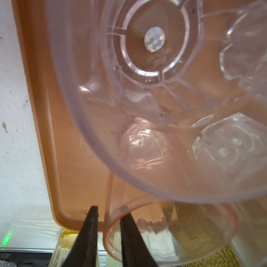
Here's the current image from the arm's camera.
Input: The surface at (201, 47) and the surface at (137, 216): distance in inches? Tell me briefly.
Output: Just about 5.2 inches.
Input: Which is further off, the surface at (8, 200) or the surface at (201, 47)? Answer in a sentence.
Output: My answer is the surface at (8, 200).
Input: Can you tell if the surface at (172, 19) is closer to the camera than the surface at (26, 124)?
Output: Yes.
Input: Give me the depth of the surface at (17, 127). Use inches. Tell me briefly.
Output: About 4.9 inches.
